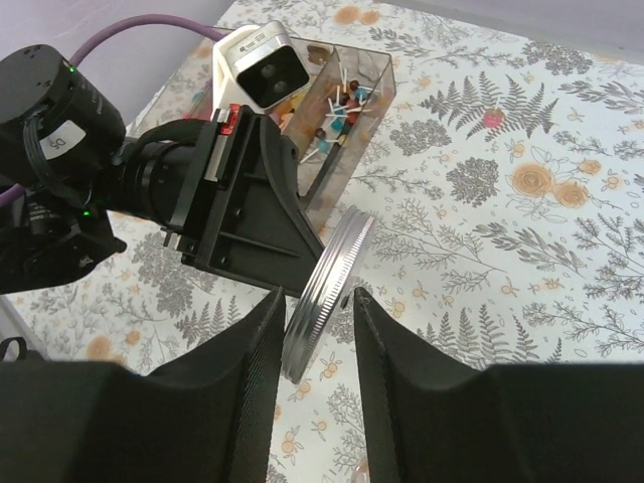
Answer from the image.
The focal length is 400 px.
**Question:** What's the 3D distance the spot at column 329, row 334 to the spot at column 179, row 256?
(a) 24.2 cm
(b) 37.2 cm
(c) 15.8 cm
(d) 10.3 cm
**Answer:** a

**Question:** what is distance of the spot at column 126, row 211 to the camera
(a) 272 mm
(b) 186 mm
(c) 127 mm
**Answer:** a

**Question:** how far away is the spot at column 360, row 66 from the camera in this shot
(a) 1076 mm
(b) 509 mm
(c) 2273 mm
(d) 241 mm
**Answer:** b

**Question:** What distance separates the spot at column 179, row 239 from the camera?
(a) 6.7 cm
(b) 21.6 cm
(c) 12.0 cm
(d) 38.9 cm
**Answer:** b

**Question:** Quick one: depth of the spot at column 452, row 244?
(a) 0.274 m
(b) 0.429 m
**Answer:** b

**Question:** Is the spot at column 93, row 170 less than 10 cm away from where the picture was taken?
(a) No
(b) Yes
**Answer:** a

